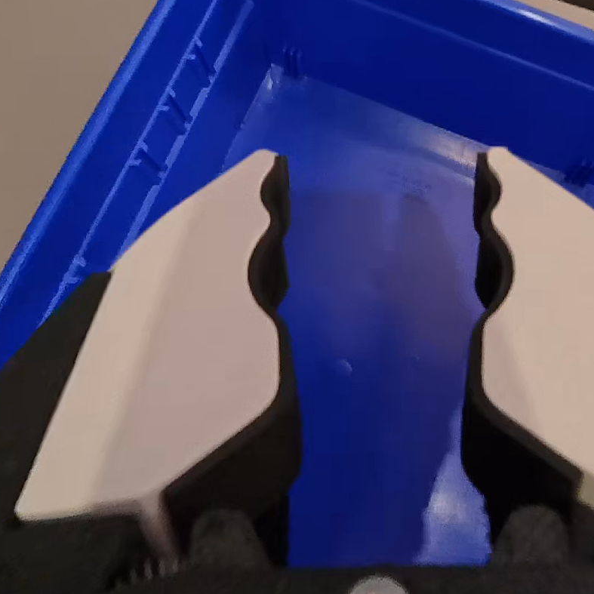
Find the depth of the point at x=230, y=61.

26.2 cm

So which is further, the point at x=117, y=226 or the point at x=118, y=570?

the point at x=117, y=226

Measure the point at x=324, y=114 to the point at x=26, y=297, straight line.

16.2 cm

How far away from the viewer does the point at x=324, y=114 sit?

30.1 cm

